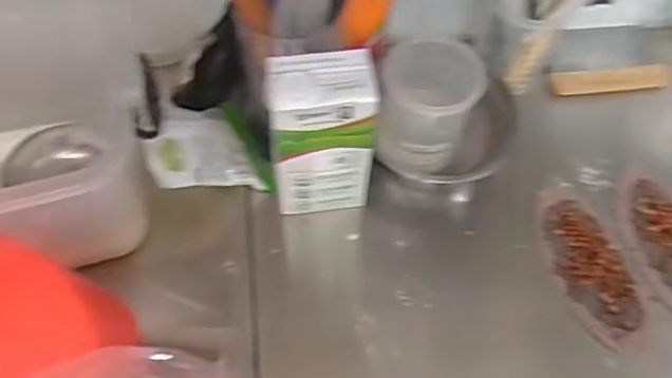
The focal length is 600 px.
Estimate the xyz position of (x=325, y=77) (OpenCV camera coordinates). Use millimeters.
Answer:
(-9, -95, 513)

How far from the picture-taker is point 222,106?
2.351 feet

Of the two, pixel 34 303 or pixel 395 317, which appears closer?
pixel 34 303

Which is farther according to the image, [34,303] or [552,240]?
[552,240]

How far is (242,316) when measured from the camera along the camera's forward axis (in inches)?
24.19

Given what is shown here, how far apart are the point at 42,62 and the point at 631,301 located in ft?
2.323

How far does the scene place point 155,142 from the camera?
1.893 ft

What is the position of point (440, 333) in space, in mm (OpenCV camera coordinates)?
(105, 145, 606)

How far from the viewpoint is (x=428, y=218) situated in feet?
2.537

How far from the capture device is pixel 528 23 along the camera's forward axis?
671 millimetres

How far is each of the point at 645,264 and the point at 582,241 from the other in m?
0.069

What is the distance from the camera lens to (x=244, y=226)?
0.662 meters

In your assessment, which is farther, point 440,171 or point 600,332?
point 440,171

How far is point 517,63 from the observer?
0.702 metres

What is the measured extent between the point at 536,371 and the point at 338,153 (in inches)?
11.58

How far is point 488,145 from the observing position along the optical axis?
2.301ft

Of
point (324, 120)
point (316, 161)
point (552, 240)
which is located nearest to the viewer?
point (324, 120)

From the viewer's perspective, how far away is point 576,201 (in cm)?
69.3

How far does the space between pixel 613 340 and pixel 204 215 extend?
485mm

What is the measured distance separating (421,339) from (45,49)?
537mm

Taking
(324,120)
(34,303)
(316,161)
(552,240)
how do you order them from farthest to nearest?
(552,240) → (316,161) → (324,120) → (34,303)

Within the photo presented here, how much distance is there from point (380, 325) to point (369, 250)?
11.7 cm

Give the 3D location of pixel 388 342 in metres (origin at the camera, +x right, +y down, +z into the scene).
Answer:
(0.052, 0.153, 0.602)
